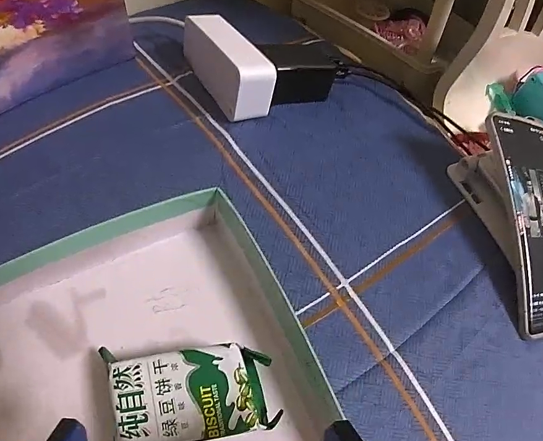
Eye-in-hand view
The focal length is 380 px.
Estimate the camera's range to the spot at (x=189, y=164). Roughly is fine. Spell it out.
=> Twenty-six centimetres
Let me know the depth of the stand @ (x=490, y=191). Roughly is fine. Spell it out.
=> Twenty-nine centimetres
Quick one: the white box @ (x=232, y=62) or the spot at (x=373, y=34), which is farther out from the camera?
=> The spot at (x=373, y=34)
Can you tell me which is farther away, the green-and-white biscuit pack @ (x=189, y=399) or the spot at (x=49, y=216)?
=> The spot at (x=49, y=216)
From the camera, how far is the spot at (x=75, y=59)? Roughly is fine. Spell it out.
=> Thirty centimetres
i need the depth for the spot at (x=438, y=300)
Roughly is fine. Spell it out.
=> Twenty-two centimetres
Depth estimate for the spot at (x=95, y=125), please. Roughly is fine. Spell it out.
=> Twenty-seven centimetres
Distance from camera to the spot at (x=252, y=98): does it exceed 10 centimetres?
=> Yes
